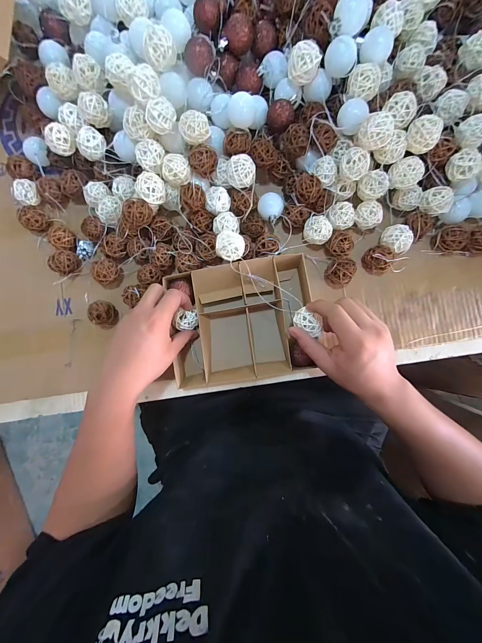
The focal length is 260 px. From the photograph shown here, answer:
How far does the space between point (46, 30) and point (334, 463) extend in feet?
2.418

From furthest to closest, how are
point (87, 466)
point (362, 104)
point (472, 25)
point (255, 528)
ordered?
point (472, 25)
point (362, 104)
point (87, 466)
point (255, 528)

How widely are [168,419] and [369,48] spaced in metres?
0.645

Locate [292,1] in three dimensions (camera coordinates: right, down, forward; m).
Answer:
(0.067, -0.418, 0.343)

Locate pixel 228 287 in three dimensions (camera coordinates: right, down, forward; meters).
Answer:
(-0.020, -0.051, 0.396)

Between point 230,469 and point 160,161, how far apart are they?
43.1cm

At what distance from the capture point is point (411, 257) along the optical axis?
0.403 m

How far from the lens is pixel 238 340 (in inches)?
16.51

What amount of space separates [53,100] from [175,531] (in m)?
0.594

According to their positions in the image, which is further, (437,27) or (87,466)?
(437,27)

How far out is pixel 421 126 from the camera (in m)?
0.330

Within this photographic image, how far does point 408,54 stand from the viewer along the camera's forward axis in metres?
0.354

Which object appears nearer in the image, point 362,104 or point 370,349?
point 370,349

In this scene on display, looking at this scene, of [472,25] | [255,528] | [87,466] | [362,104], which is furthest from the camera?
[472,25]

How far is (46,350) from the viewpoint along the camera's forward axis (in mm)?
422

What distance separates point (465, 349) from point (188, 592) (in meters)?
0.463

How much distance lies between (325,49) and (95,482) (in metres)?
0.617

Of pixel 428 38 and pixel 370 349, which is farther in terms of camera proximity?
pixel 428 38

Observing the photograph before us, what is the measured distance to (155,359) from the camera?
32.2 cm

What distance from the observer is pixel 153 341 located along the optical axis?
1.031ft

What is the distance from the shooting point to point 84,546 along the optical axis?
0.299 meters

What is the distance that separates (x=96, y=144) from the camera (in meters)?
0.373

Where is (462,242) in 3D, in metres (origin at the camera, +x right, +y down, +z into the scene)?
(0.319, -0.113, 0.378)
